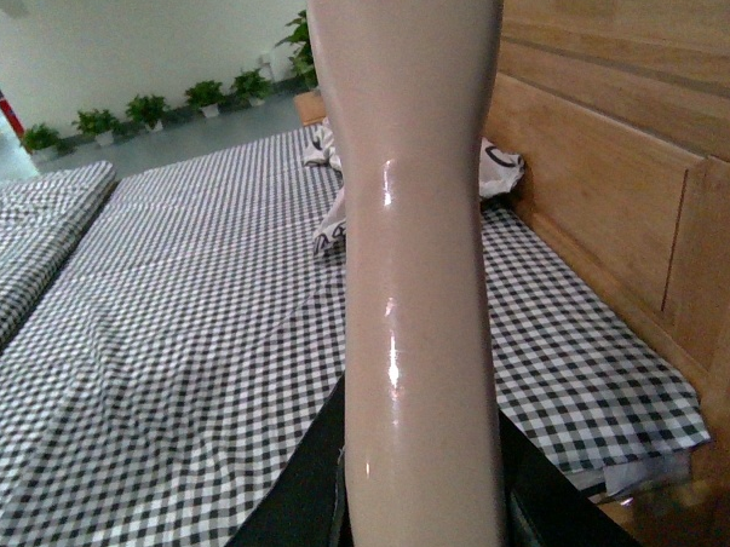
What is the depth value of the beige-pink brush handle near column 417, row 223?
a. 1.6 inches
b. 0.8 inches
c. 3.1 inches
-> c
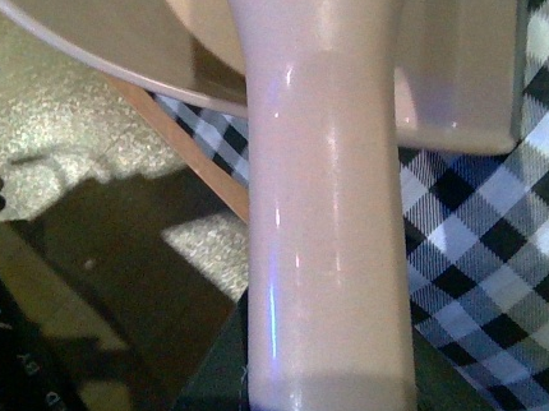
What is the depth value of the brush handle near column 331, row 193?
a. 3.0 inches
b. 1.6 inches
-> a
